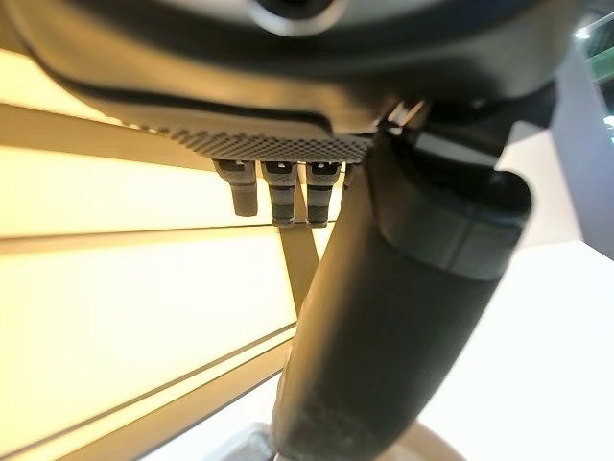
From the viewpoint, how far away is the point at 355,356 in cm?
6.4

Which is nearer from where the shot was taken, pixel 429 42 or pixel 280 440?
pixel 429 42

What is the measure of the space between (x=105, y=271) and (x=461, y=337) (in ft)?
0.631

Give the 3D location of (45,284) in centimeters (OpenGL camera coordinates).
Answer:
(-14.2, -2.1, -15.1)

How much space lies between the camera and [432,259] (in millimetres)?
52

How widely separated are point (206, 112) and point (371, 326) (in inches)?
2.21

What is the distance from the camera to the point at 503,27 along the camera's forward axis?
0.134 ft

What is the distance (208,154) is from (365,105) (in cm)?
5.1

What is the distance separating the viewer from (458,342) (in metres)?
0.061

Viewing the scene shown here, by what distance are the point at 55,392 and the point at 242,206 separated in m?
0.129

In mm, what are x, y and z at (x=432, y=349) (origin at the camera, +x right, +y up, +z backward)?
(23, -22, -60)

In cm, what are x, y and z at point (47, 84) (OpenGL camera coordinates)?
(-14.7, 8.6, -15.5)

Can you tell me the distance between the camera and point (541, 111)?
0.169 ft

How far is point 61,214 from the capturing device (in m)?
0.159

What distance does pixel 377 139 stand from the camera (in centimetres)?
6.0

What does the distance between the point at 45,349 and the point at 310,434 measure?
0.151 meters

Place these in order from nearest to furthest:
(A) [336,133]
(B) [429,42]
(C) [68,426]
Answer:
(B) [429,42]
(A) [336,133]
(C) [68,426]

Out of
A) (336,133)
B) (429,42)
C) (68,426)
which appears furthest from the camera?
(68,426)

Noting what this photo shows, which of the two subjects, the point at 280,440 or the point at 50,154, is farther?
the point at 50,154

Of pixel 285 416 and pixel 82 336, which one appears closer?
pixel 285 416

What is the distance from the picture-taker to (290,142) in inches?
3.00

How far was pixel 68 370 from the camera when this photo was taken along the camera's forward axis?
5.99 inches

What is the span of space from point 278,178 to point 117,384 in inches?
5.93
